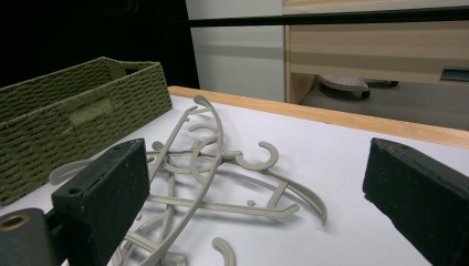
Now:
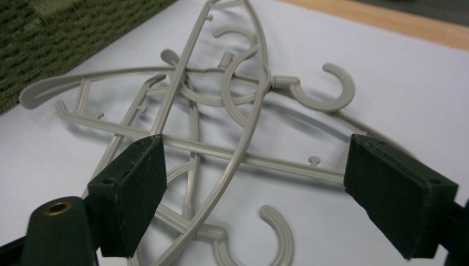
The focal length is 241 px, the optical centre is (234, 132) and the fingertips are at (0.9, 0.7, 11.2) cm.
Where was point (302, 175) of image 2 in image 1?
[242, 213]
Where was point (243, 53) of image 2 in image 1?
[207, 139]
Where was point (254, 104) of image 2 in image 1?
[211, 169]
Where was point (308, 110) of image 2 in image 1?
[249, 172]
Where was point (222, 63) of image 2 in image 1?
[193, 147]
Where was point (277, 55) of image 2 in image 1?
[234, 141]
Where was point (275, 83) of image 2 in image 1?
[226, 156]
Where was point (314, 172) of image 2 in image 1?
[250, 210]
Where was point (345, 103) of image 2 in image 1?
[272, 164]
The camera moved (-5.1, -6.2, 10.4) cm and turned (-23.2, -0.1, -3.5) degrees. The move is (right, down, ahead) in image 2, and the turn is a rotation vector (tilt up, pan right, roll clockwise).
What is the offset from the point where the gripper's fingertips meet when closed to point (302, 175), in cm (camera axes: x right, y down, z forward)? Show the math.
In image 1: (242, 213)
Lens distortion: small
With the camera's turn undone = (242, 213) rotated by (23.2, 0.1, 3.5) degrees = (240, 113)
Disparity in x = 240 - 302 = -62 px
Pixels from centre = 240 - 234 = 6 px
Depth = (focal length * move right - pixels from centre * move ahead) / disparity = (241 * (-5.1) - 6 * 10.4) / (-62) = (-1229.1 - 62.4) / (-62) = -1291.5 / (-62) = 20.8 cm
Right of the camera = (x - centre x) * depth / focal length = (302 - 234) * 20.8 / 241 = 5.9 cm
Down from the camera = (y - centre y) * depth / focal length = (175 - 132) * 20.8 / 241 = 3.7 cm
Offset = (right, down, depth) - fingertips = (5.9, 3.7, 20.8) - (0.9, 0.7, 11.2) = (5.0, 3.0, 9.6) cm
Between the fingers? no
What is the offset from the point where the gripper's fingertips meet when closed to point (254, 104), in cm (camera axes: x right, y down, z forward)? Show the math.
In image 1: (211, 169)
Lens distortion: small
With the camera's turn undone = (211, 169) rotated by (23.2, 0.1, 3.5) degrees = (212, 68)
Disparity in x = 212 - 254 = -42 px
Pixels from centre = 212 - 234 = -22 px
Depth = (focal length * move right - pixels from centre * move ahead) / disparity = (241 * (-5.1) - (-22) * 10.4) / (-42) = (-1229.1 - (-228.8)) / (-42) = -1000.3 / (-42) = 23.8 cm
Right of the camera = (x - centre x) * depth / focal length = (254 - 234) * 23.8 / 241 = 2.0 cm
Down from the camera = (y - centre y) * depth / focal length = (104 - 132) * 23.8 / 241 = -2.8 cm
Offset = (right, down, depth) - fingertips = (2.0, -2.8, 23.8) - (0.9, 0.7, 11.2) = (1.1, -3.5, 12.6) cm
Between the fingers? no
